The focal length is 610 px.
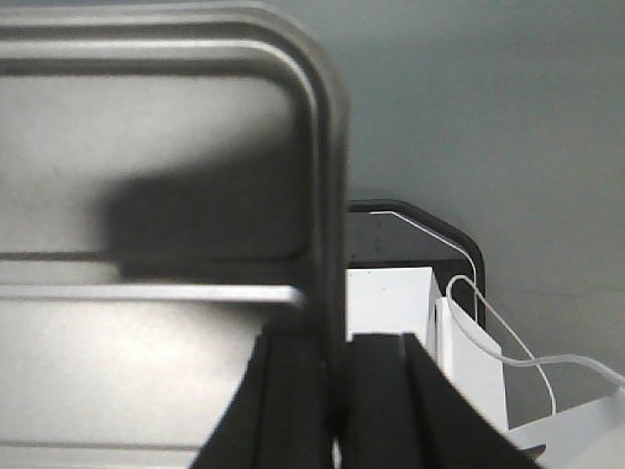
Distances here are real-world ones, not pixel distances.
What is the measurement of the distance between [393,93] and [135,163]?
85.7 centimetres

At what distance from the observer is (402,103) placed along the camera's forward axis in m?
0.94

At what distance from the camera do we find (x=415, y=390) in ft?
0.33

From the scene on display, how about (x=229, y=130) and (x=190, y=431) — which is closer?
(x=229, y=130)

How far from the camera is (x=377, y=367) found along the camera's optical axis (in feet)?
0.35

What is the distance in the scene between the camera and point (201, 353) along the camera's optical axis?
14.6cm

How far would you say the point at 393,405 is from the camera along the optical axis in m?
0.10

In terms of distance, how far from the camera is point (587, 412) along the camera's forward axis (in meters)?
0.45

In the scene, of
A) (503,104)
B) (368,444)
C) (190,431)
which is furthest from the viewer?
(503,104)

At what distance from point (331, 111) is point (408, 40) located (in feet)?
2.82

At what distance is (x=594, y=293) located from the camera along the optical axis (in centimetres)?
130.2

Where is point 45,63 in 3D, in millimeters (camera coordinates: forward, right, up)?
(123, -53, 34)

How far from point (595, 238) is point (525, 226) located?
382mm

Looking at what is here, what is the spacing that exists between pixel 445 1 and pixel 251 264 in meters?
0.86

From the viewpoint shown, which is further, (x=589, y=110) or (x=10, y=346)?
(x=589, y=110)

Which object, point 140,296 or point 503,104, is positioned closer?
point 140,296

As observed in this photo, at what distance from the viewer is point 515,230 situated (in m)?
0.97

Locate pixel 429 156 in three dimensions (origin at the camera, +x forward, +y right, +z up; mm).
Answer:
(957, 185, 124)

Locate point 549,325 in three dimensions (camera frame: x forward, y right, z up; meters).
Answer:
(1.288, 0.499, -0.191)

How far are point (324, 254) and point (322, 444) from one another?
0.05 meters

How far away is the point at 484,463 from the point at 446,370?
0.80 metres

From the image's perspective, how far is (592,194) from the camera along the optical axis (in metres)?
1.19

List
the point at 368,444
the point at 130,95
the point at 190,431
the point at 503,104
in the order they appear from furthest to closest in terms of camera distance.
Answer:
the point at 503,104 → the point at 190,431 → the point at 130,95 → the point at 368,444
